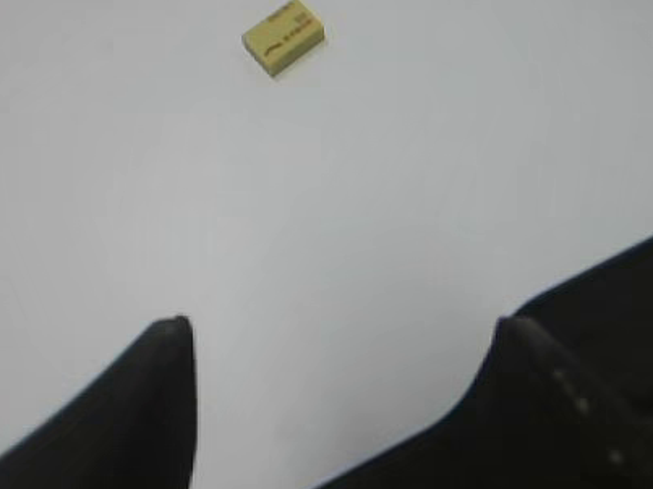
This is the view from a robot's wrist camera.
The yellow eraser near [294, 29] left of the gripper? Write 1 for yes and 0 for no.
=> 1
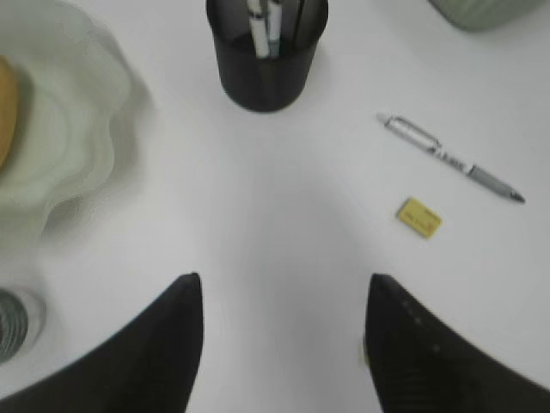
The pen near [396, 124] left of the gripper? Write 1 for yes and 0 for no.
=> 0
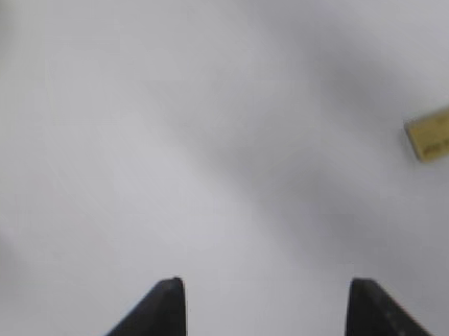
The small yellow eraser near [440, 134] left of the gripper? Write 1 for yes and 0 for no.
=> 0
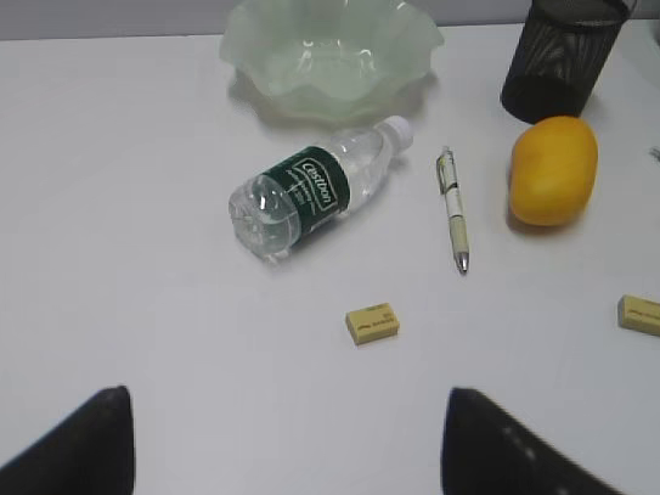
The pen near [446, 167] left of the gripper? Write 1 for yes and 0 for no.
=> 0
